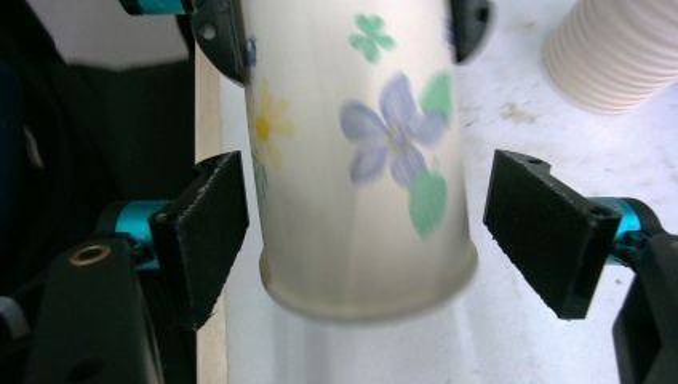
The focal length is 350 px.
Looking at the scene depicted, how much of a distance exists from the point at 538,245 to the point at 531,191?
13 mm

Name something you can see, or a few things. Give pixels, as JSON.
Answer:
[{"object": "cup", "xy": [360, 160]}]

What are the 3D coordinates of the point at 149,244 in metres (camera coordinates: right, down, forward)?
(-0.043, 0.012, 0.079)

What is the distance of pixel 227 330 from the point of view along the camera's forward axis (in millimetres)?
158

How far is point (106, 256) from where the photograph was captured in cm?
6.6

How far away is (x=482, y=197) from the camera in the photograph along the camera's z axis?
0.19 metres

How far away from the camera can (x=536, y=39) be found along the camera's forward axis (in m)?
0.24

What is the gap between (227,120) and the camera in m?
0.20

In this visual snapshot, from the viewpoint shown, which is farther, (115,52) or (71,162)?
(115,52)

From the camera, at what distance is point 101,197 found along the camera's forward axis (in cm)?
28.8

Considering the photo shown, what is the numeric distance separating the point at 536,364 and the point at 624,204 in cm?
11.5

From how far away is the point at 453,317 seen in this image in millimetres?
167

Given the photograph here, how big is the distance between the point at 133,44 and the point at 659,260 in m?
1.08

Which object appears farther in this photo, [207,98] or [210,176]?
[207,98]

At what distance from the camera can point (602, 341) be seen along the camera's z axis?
167mm

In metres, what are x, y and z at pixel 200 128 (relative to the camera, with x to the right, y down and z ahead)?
(-0.077, -0.035, 0.194)

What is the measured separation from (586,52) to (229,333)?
0.797 feet

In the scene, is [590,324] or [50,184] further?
[50,184]
